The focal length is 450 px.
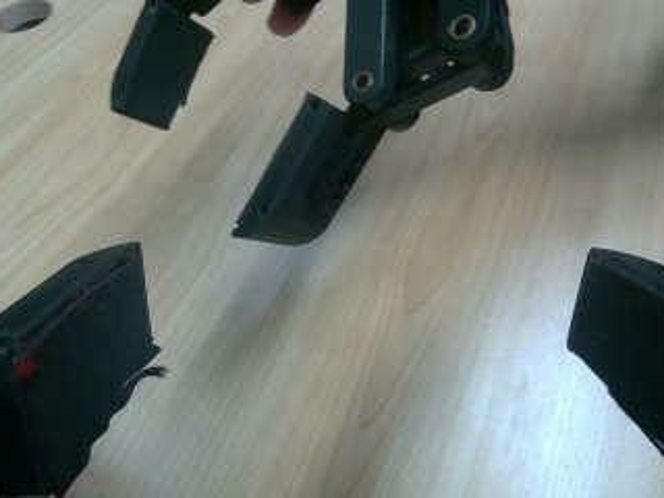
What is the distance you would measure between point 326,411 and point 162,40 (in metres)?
0.164

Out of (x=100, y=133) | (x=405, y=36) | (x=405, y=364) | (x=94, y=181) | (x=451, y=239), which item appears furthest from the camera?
(x=100, y=133)

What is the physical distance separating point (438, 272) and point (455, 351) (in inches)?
1.68

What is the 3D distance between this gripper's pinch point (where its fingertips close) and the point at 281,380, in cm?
11.3

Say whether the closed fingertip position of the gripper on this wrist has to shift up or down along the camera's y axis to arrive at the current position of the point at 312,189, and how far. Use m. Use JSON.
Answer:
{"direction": "up", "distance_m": 0.022}

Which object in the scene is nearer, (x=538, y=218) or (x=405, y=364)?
(x=405, y=364)

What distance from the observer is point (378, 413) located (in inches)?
7.90

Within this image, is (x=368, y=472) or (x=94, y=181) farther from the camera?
(x=94, y=181)

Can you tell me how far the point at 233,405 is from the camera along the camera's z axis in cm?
20.3

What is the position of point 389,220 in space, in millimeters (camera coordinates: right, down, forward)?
(32, -16, 255)

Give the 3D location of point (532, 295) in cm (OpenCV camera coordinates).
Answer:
(10.1, 2.4, 23.0)

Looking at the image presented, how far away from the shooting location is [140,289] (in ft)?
0.284

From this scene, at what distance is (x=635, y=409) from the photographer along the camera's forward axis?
8.0 centimetres

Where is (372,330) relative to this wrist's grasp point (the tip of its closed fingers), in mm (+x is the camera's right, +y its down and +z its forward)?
(14, 32, 107)

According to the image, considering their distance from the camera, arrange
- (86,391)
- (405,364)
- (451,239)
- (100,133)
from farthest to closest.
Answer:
(100,133), (451,239), (405,364), (86,391)

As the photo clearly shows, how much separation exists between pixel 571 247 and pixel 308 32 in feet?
0.809

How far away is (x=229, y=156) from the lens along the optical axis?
282 mm

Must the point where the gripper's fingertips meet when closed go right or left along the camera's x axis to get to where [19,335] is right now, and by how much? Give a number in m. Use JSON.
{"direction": "left", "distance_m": 0.047}

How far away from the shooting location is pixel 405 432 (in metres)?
0.197

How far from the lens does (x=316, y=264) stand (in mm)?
241

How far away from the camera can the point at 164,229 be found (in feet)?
0.834

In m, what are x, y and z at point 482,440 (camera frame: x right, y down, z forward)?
(0.065, 0.083, 0.195)

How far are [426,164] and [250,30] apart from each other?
18.8 cm

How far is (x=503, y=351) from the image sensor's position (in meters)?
0.215

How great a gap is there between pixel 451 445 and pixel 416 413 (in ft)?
0.062

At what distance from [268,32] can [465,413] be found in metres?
0.306

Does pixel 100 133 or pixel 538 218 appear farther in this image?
pixel 100 133
